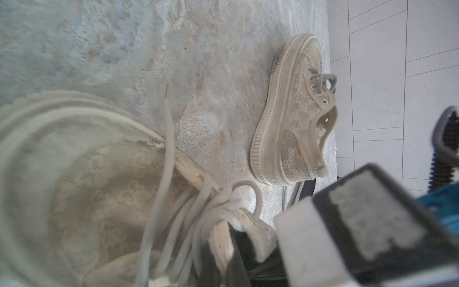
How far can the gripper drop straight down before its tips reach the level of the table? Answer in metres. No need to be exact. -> 0.07 metres
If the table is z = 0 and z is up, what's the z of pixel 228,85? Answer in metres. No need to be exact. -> 0.00 metres
